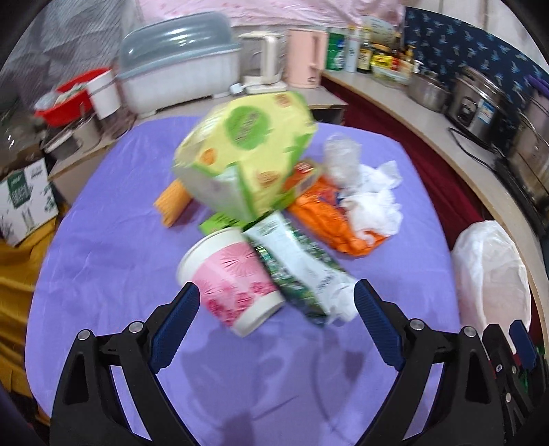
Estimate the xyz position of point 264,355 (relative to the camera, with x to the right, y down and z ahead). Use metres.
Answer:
(-0.011, 0.128, 0.174)

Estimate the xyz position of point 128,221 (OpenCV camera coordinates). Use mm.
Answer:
(-213, -1, 253)

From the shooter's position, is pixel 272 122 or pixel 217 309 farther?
pixel 272 122

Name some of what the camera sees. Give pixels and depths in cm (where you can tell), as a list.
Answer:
- cardboard box (24, 202)
- green-white pouch (302, 271): 19.3 cm
- lidded plastic box (178, 79): 46.8 cm
- orange wrapper (329, 220): 25.2 cm
- pink paper cup (233, 281): 16.4 cm
- purple table (103, 274): 20.3 cm

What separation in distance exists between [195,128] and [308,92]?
633 millimetres

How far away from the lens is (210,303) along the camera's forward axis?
0.164 metres

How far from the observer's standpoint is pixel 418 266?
23.6 centimetres

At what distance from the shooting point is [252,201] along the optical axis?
7.22 inches

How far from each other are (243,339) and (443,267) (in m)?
0.289

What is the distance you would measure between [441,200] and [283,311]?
0.561 m

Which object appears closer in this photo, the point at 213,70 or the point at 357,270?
the point at 357,270

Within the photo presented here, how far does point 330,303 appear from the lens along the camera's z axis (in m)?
0.168

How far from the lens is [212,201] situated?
0.209 meters

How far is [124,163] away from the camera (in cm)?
33.2

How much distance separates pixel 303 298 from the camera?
17.6 cm

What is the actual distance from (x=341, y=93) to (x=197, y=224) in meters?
0.735

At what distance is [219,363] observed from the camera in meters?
0.165

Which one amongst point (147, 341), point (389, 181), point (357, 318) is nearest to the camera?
point (147, 341)
